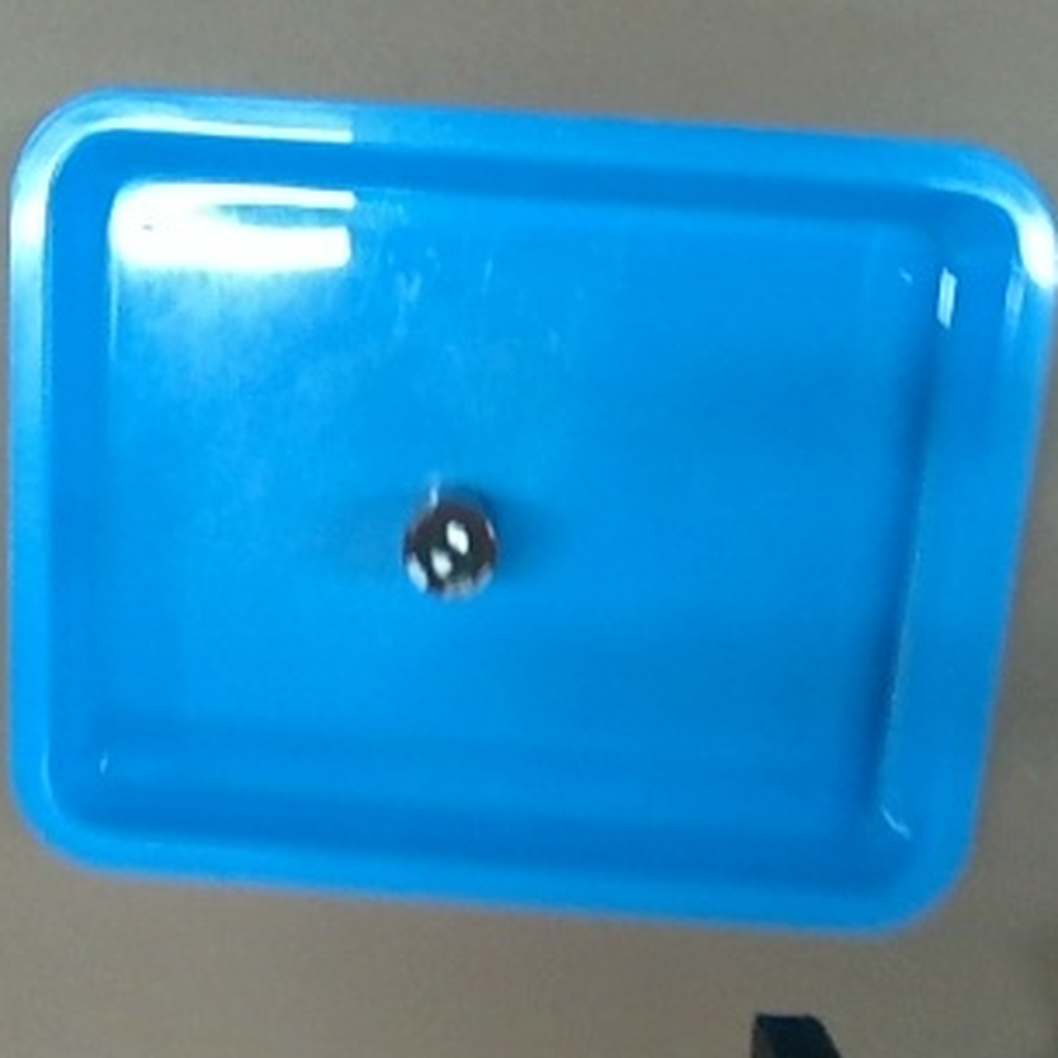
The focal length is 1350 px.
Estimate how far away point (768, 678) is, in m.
0.486
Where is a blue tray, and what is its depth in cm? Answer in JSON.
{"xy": [723, 365], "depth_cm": 46.2}
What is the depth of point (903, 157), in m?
0.421
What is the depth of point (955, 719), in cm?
45.9
